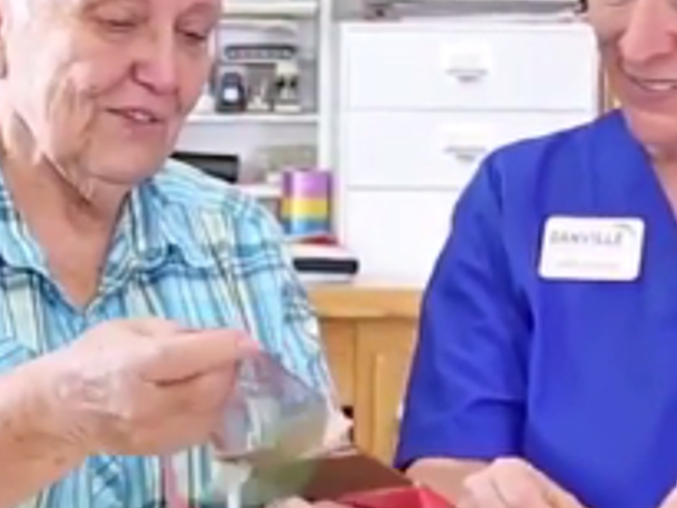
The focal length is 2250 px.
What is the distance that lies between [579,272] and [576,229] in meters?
0.03

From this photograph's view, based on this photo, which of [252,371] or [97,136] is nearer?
[252,371]

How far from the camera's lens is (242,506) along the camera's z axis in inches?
61.4

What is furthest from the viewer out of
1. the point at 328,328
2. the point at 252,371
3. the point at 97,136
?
the point at 328,328

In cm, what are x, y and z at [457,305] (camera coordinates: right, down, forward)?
(9, 4, 173)

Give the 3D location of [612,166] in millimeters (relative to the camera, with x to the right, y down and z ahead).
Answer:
(213, -68, 1749)

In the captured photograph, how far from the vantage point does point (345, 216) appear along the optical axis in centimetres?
339

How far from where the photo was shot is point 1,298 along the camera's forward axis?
156 cm

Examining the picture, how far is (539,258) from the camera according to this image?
172 centimetres

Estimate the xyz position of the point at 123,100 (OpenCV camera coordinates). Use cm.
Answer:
(-15, -11, 154)

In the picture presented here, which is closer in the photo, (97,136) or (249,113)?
(97,136)

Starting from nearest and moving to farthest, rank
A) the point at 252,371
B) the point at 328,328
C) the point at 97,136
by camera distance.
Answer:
the point at 252,371, the point at 97,136, the point at 328,328

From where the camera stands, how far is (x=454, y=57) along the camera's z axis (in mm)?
3339

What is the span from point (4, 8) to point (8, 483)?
0.38 m

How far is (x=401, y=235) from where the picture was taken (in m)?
3.38

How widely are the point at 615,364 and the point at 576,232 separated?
0.36ft

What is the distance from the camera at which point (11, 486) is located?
1352 millimetres

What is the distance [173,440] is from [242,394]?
49mm

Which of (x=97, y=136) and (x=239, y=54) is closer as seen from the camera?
(x=97, y=136)

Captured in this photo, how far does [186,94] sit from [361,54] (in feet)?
5.82

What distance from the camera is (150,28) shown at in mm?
1544

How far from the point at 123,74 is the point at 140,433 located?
34 cm

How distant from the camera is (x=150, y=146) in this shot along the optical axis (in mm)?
1564
